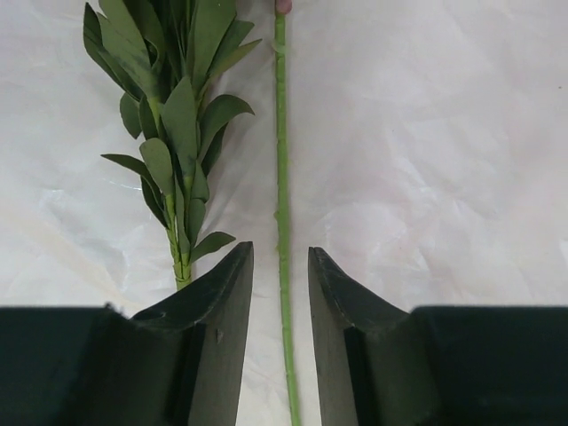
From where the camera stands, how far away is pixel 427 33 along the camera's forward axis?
16.0 cm

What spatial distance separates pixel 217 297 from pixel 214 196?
0.090 meters

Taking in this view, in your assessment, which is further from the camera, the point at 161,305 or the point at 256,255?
the point at 256,255

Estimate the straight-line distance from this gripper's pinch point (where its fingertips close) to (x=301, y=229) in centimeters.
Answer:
3.2

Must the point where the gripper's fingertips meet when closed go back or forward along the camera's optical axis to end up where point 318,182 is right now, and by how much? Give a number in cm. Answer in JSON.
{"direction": "forward", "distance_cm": 2.3}

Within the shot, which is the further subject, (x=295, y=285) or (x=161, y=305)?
(x=295, y=285)

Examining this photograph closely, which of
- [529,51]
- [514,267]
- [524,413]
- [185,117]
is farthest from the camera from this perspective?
[514,267]

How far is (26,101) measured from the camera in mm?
155

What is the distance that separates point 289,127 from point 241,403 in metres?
0.157

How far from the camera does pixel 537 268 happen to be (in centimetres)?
19.1

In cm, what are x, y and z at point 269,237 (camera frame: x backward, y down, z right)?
(-17.7, 1.3, -0.8)

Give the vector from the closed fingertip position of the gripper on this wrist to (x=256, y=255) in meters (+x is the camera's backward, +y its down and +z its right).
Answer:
(-0.030, 0.004, -0.012)

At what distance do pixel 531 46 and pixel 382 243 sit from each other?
0.388ft

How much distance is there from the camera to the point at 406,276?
0.615ft

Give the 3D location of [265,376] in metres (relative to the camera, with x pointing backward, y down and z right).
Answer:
(-0.197, 0.093, -0.011)

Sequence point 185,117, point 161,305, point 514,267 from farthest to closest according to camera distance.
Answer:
1. point 514,267
2. point 185,117
3. point 161,305

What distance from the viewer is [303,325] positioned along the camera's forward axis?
0.190m

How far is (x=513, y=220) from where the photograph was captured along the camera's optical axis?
18.4cm

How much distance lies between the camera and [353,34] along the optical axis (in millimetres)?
158

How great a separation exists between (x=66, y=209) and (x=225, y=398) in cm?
13.1

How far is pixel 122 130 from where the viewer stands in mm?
160

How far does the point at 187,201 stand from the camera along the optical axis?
15.4 cm

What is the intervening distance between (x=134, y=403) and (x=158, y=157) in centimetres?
11.4

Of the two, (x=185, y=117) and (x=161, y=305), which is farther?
(x=185, y=117)

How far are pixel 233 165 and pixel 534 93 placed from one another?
0.152m

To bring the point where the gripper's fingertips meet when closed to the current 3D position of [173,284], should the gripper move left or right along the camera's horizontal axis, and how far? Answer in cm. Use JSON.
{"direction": "left", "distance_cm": 5.5}

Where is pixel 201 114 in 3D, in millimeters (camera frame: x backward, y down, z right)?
(-147, -41, -35)
